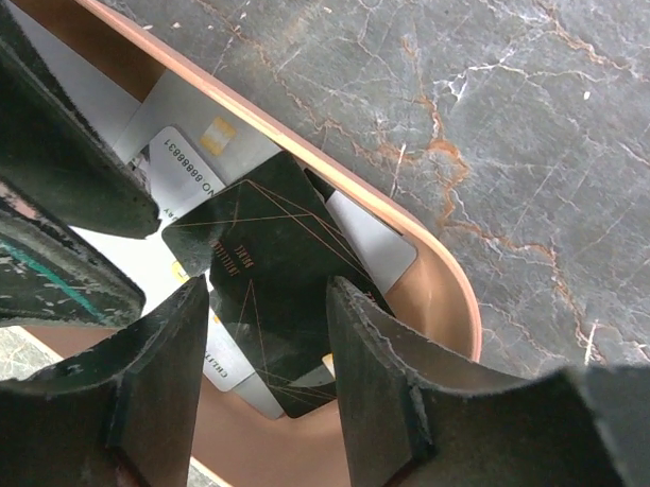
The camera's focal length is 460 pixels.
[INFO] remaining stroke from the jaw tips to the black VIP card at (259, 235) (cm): 1.6
